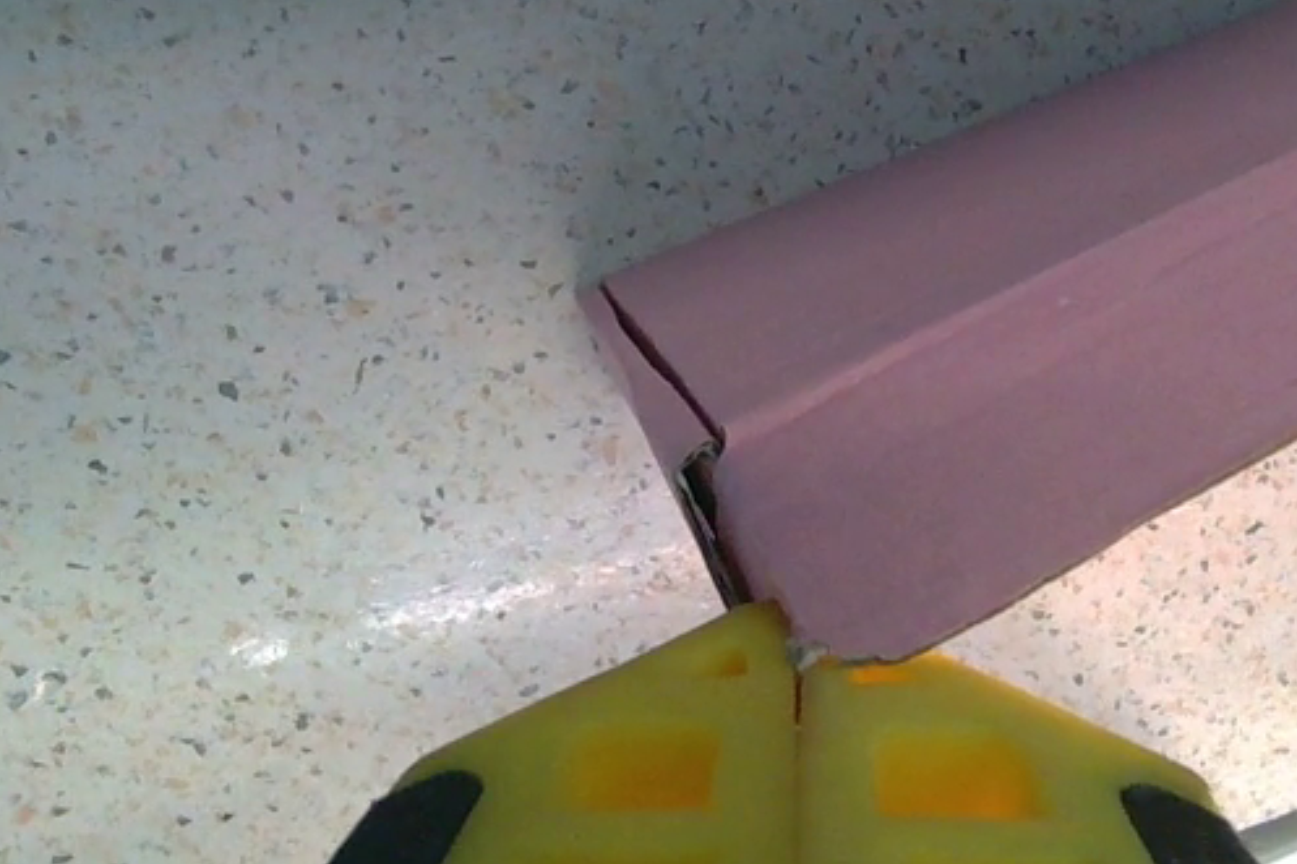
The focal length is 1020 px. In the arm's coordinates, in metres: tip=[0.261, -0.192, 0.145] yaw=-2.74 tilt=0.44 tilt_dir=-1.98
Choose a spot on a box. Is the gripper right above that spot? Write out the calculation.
Box: at (927, 379)
Going straight down, the gripper lands at: (601, 354)
Offset right in the image ~ 0.016 m
Offset up in the image ~ 0.025 m (measured in the arm's xy plane; from this camera angle, the point appears below the landing spot)
Image right, in the arm's axes = (cos(yaw), sin(yaw)) = (cos(-2.74), sin(-2.74)) = (-0.920, -0.391)
Image up, in the arm's axes = (-sin(yaw), cos(yaw)) = (0.391, -0.920)
Move = offset right * image right + offset up * image up = 0.016 * (-0.920, -0.391) + 0.025 * (0.391, -0.920) = (-0.005, -0.029) m
Goal = tip + move = (0.261, -0.192) + (-0.005, -0.029) = (0.256, -0.221) m
Length of the move = sqrt((-0.005)**2 + (-0.029)**2) = 0.029 m
Lined up (within 0.02 m)? 0.029 >= 0.02, so no
